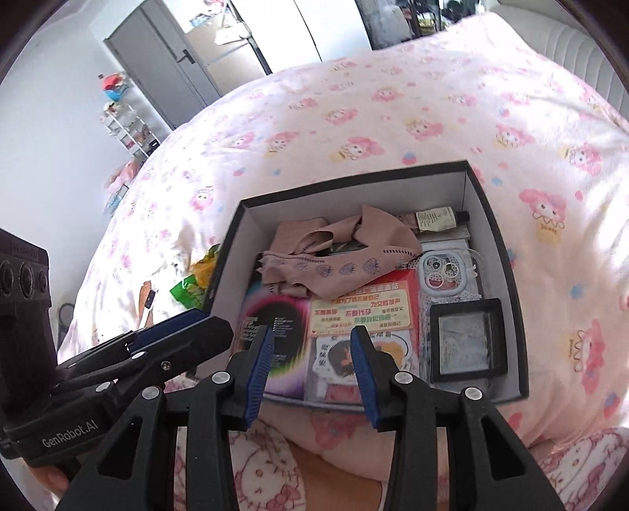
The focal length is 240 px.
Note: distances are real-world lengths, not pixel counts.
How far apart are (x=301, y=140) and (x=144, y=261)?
47.5cm

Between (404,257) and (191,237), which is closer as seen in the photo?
(404,257)

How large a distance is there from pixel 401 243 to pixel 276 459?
26.6 cm

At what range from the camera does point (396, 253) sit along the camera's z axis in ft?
0.785

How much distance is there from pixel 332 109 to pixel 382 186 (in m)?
0.422

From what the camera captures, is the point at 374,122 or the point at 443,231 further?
the point at 374,122

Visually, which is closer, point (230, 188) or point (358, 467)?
point (358, 467)

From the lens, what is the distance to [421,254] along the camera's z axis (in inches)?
9.67

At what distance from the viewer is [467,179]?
0.217 metres

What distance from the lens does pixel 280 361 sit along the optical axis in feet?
0.808

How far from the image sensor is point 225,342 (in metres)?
0.111

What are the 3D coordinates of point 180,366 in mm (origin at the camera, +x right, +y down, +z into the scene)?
(-59, 44, 91)

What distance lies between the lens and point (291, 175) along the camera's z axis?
0.446m

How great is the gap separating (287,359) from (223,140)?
27.18 inches

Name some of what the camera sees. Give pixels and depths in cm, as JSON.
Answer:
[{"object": "undergarment", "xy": [334, 256], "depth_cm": 27.9}, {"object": "bottle", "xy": [433, 218], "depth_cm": 25.9}, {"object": "wrapper", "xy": [195, 283], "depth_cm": 41.5}, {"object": "phone case", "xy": [442, 271], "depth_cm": 21.8}, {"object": "black-framed square case", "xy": [466, 342], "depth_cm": 17.6}, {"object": "box", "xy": [495, 244], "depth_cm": 16.8}]

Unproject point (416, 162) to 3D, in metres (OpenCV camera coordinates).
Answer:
(0.180, -0.182, 0.359)

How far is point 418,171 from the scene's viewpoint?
233mm

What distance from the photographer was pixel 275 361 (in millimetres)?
249
